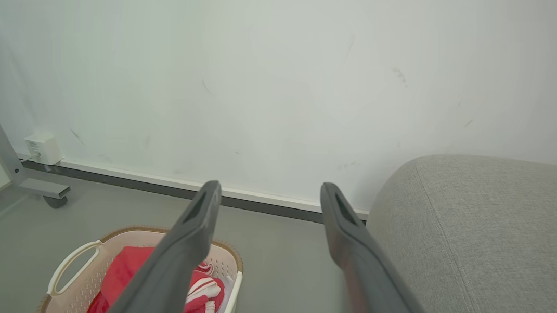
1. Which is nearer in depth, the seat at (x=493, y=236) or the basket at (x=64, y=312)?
The seat
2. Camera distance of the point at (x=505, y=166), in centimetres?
37.2 cm
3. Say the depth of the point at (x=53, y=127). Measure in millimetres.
796 mm
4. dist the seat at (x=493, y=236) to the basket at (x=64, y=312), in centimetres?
63.2 cm
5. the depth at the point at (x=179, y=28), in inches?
22.3 in
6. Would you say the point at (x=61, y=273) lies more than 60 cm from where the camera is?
No
